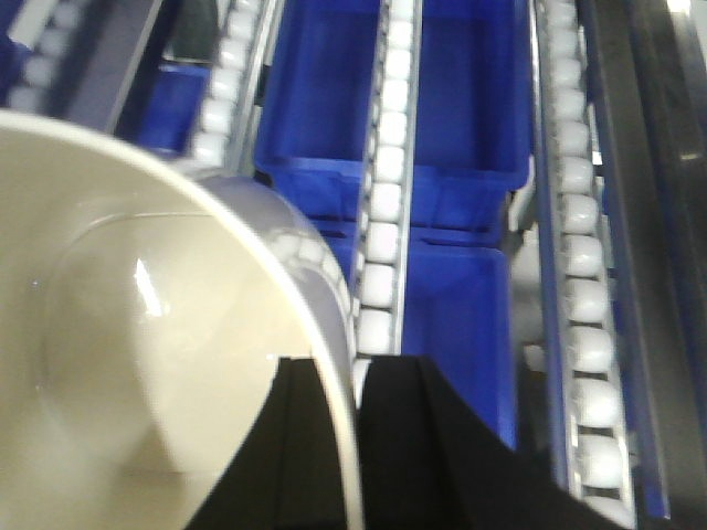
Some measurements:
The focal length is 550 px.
Question: What depth does the camera see the white bin near x=134, y=332 at? A rough figure will do.
Answer: From the look of it, the white bin near x=134, y=332 is 18 cm from the camera.

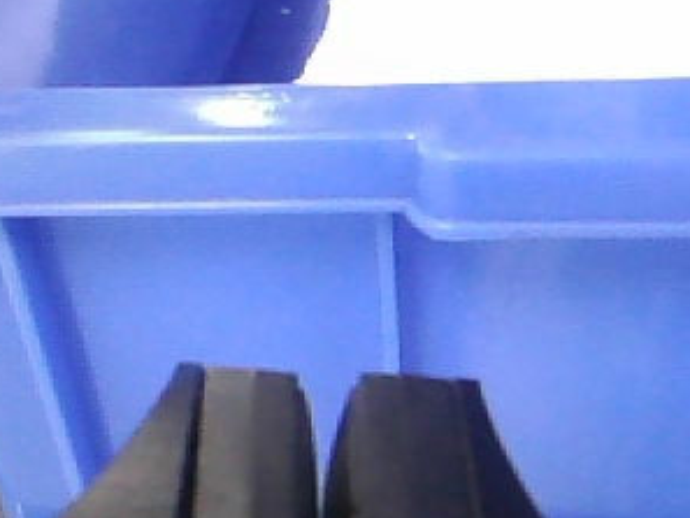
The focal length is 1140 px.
Question: What depth does the camera see the blue crate near x=621, y=368 at? A rough figure will do.
Answer: From the look of it, the blue crate near x=621, y=368 is 21 cm from the camera.

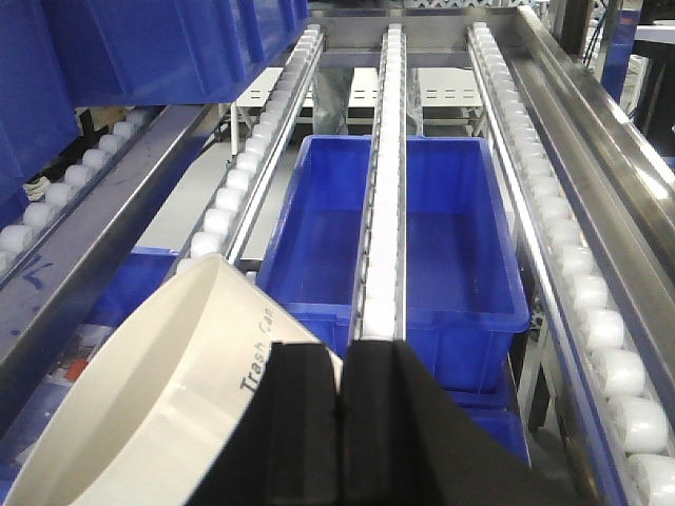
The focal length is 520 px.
Question: What depth does the camera see point x=304, y=370 at? A rough figure will do.
Answer: From the look of it, point x=304, y=370 is 10 cm from the camera.

